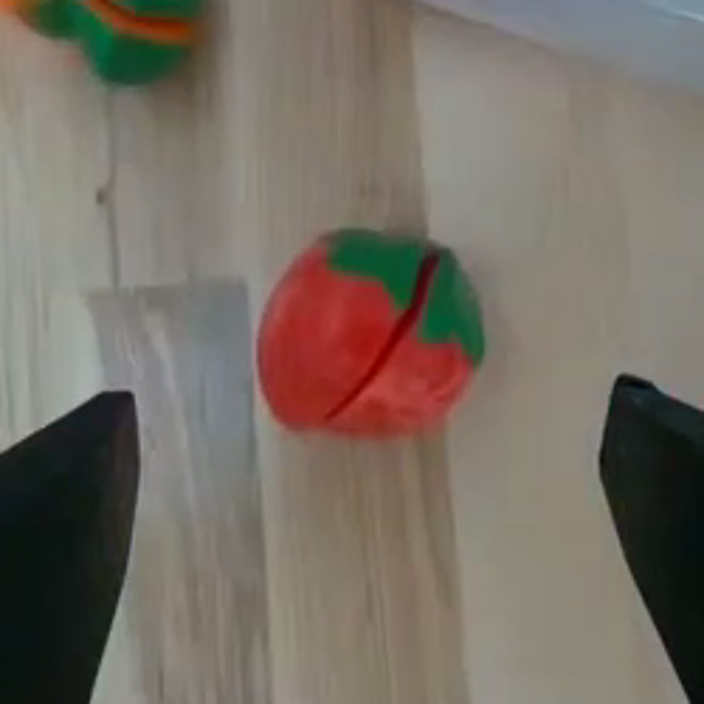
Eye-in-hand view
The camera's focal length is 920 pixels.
> How broad is the red strawberry at 373,319? In mm, please.
44 mm.
> What's the distance to the red strawberry at 373,319 from the camera position? In mm, please.
173 mm.
